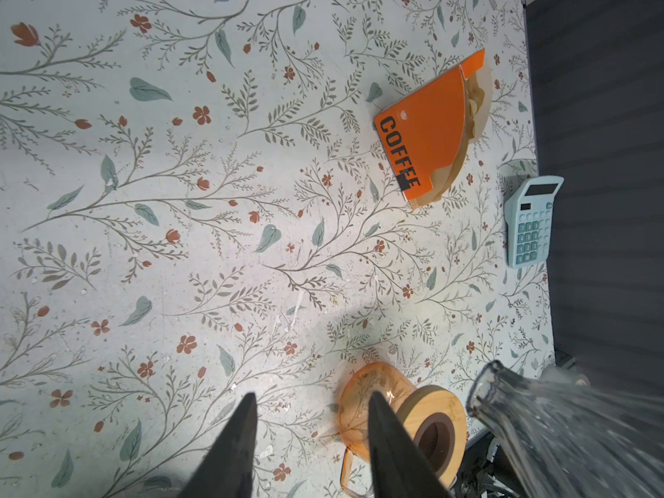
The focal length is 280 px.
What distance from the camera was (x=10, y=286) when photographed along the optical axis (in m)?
0.187

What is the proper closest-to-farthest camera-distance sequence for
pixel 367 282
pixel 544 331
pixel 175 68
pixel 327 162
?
pixel 175 68 < pixel 327 162 < pixel 367 282 < pixel 544 331

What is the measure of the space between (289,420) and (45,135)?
326 mm

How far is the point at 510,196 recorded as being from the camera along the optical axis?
0.524 m

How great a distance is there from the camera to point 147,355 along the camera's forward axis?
23.3 centimetres

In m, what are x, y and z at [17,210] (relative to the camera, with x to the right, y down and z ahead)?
(-0.233, -0.027, 0.189)

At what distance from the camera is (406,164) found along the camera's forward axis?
0.359 m

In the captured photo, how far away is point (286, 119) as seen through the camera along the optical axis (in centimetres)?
30.2

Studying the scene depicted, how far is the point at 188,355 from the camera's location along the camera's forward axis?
250mm

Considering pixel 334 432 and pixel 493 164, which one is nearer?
pixel 334 432

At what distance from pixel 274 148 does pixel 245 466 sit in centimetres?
27.1

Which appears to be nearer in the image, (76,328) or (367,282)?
(76,328)

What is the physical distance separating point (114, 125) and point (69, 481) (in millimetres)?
269

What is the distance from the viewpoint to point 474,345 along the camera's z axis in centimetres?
47.0

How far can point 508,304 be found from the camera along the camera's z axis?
1.700 feet

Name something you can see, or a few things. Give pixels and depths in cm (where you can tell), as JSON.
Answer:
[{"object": "blue calculator", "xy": [531, 220], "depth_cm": 51.5}, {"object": "wooden ring lid", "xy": [408, 413]}]

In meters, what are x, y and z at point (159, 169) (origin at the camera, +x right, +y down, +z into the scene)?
(-0.154, -0.066, 0.238)

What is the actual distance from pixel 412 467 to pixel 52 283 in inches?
10.65
